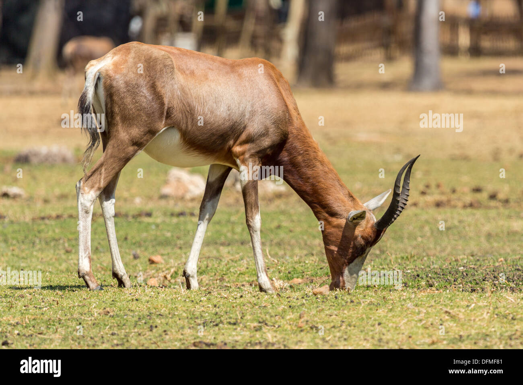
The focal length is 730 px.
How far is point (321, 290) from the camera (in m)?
6.57
